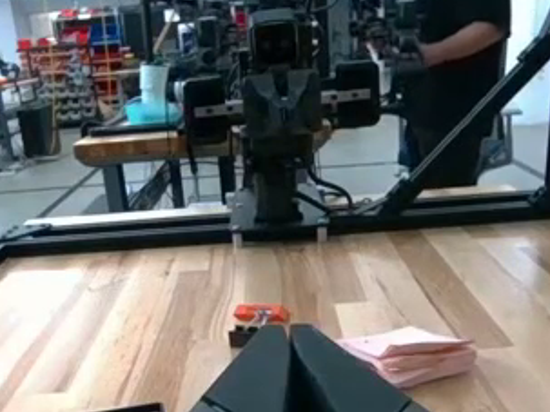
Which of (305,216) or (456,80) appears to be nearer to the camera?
(305,216)

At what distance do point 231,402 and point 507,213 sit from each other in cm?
75.6

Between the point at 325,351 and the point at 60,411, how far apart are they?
0.389 meters

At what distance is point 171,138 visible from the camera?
1.785 metres

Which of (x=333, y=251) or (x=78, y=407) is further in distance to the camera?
(x=333, y=251)

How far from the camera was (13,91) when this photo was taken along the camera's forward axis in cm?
483.3

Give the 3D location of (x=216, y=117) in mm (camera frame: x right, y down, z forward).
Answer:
(-68, -101, 682)

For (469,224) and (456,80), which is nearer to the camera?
(469,224)

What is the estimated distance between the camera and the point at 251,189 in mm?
855

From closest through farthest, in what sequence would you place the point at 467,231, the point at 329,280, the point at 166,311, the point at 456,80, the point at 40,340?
the point at 40,340, the point at 166,311, the point at 329,280, the point at 467,231, the point at 456,80

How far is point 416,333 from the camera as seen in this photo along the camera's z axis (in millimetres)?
454

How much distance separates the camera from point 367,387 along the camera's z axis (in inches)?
3.02

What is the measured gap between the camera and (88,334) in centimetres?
53.3

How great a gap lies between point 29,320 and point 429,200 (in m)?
0.524

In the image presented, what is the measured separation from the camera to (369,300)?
0.567 meters

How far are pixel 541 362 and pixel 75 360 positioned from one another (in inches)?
14.79

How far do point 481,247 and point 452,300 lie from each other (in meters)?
0.151

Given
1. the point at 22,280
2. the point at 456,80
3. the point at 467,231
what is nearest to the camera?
the point at 22,280

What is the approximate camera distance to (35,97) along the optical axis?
4.760 metres

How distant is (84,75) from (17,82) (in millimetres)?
547

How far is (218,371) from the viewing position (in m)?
0.459

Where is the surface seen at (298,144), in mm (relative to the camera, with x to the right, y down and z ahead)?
(27, -73, 719)

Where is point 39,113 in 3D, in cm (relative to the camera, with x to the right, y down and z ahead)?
(-192.3, -75.0, 475.1)
